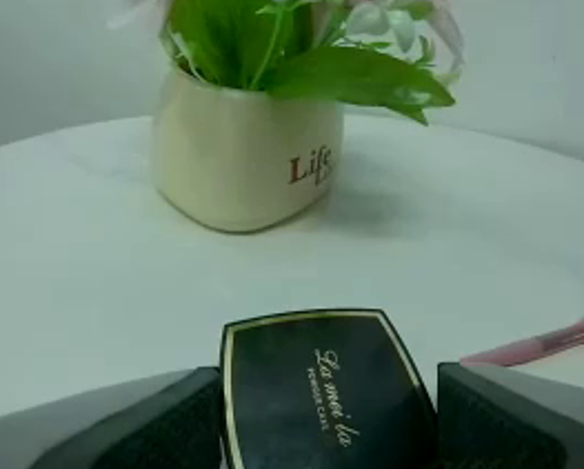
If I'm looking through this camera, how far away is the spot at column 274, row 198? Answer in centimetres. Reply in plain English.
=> The spot at column 274, row 198 lies at roughly 17.7 centimetres from the camera.
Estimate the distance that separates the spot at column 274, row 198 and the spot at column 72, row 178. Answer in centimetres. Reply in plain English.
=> The distance separating the spot at column 274, row 198 and the spot at column 72, row 178 is roughly 14.2 centimetres.
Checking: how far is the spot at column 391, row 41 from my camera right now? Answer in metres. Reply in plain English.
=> The spot at column 391, row 41 is at a depth of 0.118 metres.
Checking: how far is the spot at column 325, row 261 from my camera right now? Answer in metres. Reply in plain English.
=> The camera sees the spot at column 325, row 261 at a depth of 0.181 metres.
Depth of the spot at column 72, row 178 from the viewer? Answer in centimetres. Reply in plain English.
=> The spot at column 72, row 178 sits 20.5 centimetres from the camera.
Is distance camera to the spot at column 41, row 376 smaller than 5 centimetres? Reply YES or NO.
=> NO
